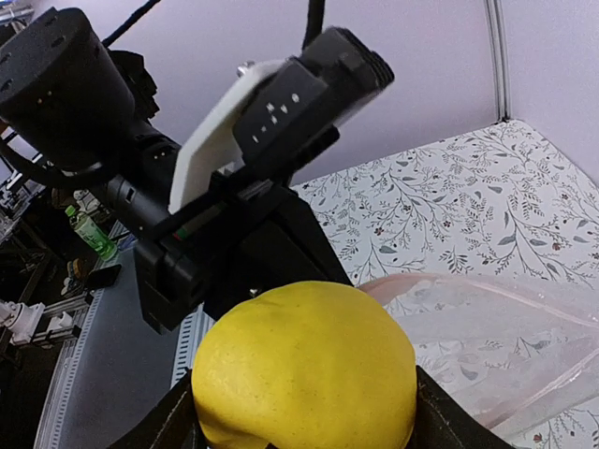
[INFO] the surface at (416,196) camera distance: 60.4cm.
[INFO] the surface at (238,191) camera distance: 13.9cm.
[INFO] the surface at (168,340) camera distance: 56.2cm.
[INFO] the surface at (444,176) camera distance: 61.3cm.
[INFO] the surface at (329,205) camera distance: 68.2cm.
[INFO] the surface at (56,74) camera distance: 8.4cm.
